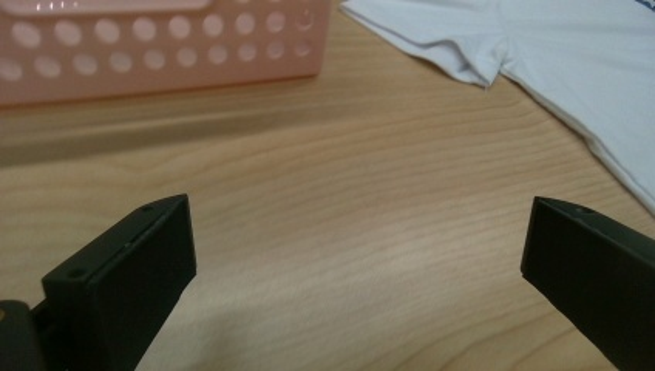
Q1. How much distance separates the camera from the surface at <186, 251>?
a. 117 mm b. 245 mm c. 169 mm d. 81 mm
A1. d

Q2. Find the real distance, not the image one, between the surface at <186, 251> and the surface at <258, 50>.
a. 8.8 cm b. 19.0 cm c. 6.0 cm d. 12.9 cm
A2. d

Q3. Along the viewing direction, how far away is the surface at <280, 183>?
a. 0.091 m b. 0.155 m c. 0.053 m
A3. b

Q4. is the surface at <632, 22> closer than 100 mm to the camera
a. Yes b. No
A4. b

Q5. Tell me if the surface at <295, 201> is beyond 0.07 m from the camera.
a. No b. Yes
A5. b

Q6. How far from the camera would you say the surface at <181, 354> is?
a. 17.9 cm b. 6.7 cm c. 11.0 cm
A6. c

